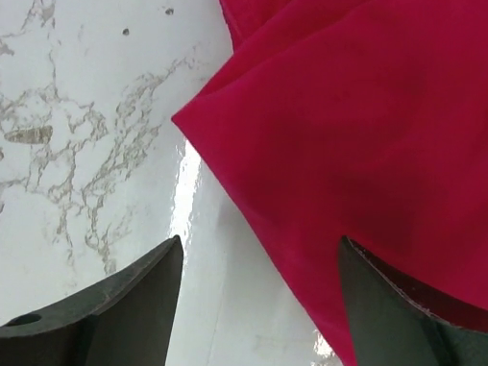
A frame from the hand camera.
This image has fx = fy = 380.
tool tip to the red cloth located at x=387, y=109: 7.3 cm
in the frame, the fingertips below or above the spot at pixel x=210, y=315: above
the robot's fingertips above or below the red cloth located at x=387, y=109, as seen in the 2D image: below
